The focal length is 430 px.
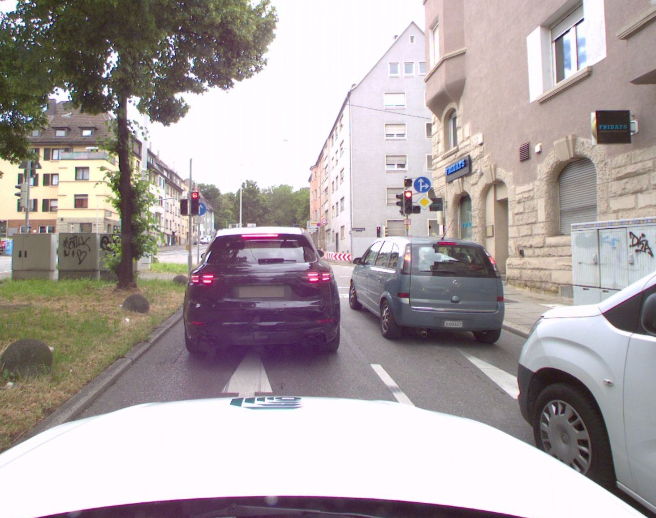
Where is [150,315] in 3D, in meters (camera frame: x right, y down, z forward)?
(-3.19, 1.01, 7.43)

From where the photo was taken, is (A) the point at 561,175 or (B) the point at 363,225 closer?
(A) the point at 561,175

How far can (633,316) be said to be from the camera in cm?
252

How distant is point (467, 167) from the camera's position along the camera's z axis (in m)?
15.4

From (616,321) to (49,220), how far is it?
54606 mm

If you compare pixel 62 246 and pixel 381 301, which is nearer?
pixel 381 301

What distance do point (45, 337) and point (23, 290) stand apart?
4.89 meters

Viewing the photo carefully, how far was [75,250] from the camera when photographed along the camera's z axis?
11.6m

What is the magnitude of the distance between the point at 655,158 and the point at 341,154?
3630 cm

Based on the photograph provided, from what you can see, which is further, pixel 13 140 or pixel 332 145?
pixel 332 145

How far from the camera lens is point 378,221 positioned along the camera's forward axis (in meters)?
37.0

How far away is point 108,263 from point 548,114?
11.2 meters

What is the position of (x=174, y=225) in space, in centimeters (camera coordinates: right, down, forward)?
(-2837, -598, 7600)

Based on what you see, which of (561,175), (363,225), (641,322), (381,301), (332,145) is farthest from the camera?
(332,145)

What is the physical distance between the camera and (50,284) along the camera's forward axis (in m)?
9.72

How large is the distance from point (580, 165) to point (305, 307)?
28.3ft

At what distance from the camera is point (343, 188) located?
41591mm

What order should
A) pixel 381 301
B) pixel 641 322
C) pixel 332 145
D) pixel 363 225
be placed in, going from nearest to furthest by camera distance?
pixel 641 322 < pixel 381 301 < pixel 363 225 < pixel 332 145

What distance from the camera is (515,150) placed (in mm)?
12842

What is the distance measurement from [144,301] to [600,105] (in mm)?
9901

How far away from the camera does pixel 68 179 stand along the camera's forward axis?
141 feet

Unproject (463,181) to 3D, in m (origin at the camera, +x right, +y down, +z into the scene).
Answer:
(4.61, -2.71, 15.98)

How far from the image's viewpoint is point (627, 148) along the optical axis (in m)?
9.10
